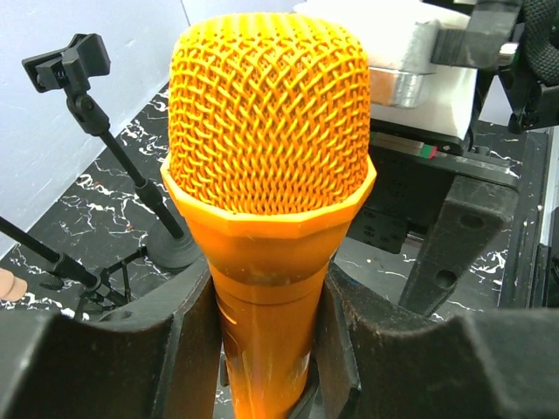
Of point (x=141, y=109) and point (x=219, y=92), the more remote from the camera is point (x=141, y=109).
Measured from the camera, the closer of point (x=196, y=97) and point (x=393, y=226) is point (x=196, y=97).
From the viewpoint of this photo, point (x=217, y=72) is 6.3 centimetres away.
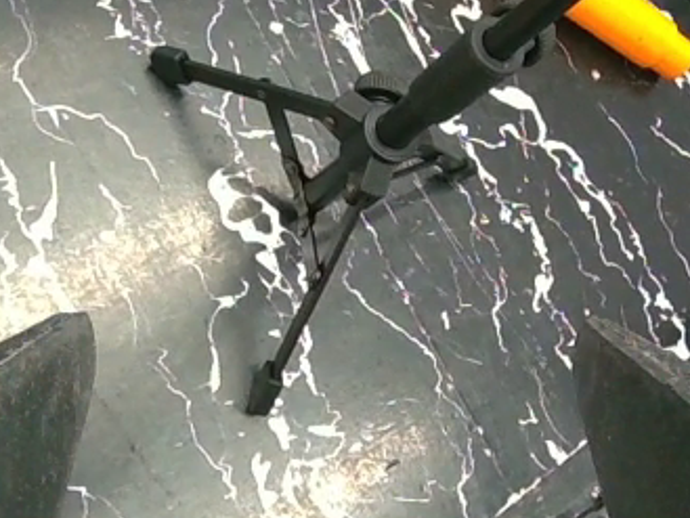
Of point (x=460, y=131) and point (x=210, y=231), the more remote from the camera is point (x=460, y=131).
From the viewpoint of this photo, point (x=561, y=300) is 43.2 centimetres away.
